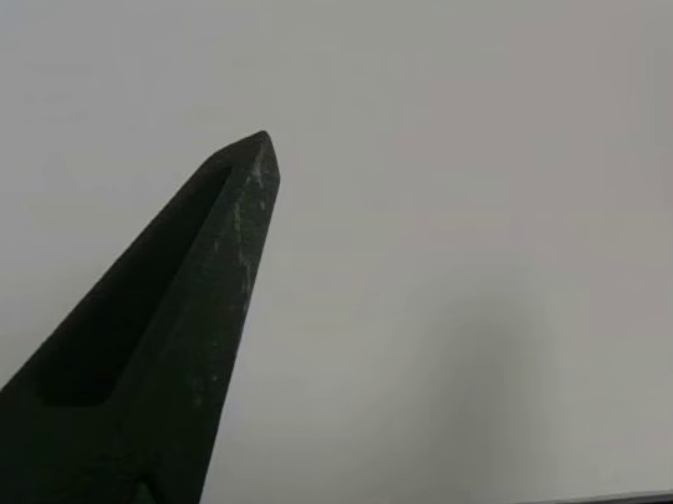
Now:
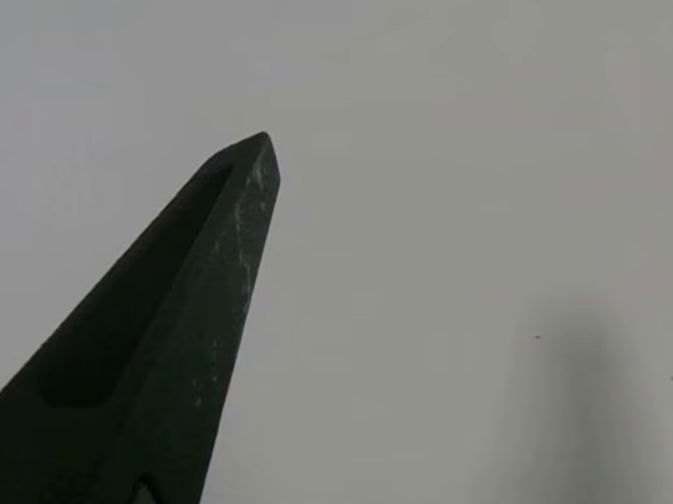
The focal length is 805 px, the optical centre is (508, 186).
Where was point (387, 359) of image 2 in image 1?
[350, 237]
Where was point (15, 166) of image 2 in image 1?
[26, 114]
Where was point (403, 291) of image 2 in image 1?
[356, 184]
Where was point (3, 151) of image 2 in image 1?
[12, 102]
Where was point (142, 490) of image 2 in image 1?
on the gripper
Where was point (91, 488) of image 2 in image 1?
on the gripper
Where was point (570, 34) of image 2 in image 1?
out of view
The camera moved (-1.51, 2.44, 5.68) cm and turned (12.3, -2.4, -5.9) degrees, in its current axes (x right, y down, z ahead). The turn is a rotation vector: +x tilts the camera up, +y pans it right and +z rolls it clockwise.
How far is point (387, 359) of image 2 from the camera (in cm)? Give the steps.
Same point in image 1: (350, 237)
Lens distortion: small
Without the rotation = (350, 237) rotated by (-12.3, 2.4, 5.9) degrees = (366, 399)
Parallax in y = 399 - 359 = 40 px
Pixels from centre = 399 - 186 = 213 px
Depth = (focal length · move down - pixels from centre · move ahead) / parallax = (805 · 2.44 - 213 · 5.68) / 40 = (1964.2 - 1209.84) / 40 = 754.36 / 40 = 18.9 cm
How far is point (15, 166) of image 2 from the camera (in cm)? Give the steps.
Same point in image 1: (26, 114)
Lens distortion: small
Without the rotation = (26, 114) rotated by (-12.3, 2.4, 5.9) degrees = (73, 240)
Parallax in y = 240 - 166 = 74 px
Pixels from centre = 240 - 186 = 54 px
Depth = (focal length · move down - pixels from centre · move ahead) / parallax = (805 · 2.44 - 54 · 5.68) / 74 = (1964.2 - 306.72) / 74 = 1657.48 / 74 = 22.4 cm
